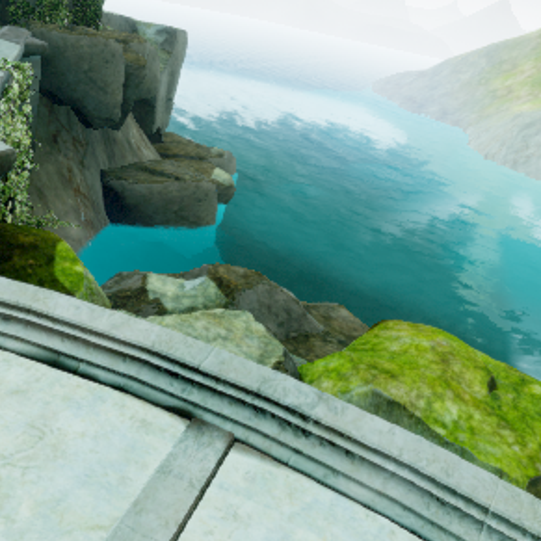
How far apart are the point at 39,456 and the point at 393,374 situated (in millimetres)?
5714

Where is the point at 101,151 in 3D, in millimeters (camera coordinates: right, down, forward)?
(-5288, -3728, 18049)

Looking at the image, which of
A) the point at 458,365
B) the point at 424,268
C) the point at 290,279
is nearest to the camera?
the point at 458,365

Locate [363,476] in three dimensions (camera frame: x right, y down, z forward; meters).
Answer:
(0.43, 0.96, 2.90)

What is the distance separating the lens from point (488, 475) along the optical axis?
294 centimetres

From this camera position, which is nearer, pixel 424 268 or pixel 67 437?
pixel 67 437

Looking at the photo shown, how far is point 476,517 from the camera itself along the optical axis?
2.75 m

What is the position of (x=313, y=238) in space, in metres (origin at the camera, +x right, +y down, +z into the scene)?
(2.74, -2.19, 39.47)

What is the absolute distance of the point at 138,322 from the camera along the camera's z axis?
135 inches

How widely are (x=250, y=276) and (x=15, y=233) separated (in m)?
5.38

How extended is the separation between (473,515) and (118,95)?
1616 centimetres

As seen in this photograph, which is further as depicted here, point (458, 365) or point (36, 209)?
point (36, 209)

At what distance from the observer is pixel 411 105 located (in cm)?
6248

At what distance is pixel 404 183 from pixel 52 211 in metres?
36.3

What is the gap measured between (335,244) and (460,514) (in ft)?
121

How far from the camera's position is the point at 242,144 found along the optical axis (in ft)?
202

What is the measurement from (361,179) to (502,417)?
41659 mm

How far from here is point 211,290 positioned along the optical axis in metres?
10.9

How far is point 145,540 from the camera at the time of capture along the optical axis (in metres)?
2.35

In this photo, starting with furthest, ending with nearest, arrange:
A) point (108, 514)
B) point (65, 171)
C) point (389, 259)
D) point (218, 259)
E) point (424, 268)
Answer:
1. point (389, 259)
2. point (424, 268)
3. point (218, 259)
4. point (65, 171)
5. point (108, 514)

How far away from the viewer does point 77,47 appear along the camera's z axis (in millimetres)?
15377

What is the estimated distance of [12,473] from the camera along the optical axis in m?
2.52
